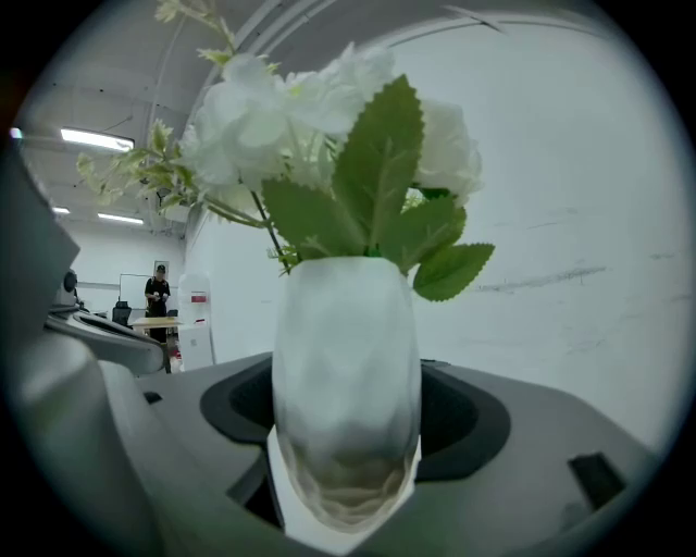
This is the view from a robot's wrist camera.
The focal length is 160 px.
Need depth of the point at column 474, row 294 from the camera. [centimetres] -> 26.4 centimetres
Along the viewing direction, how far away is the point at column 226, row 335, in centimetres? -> 100.2 centimetres
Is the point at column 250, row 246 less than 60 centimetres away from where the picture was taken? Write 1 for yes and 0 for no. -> 0
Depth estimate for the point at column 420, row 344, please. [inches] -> 12.3 inches
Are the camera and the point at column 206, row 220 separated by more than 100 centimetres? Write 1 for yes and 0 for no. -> 1
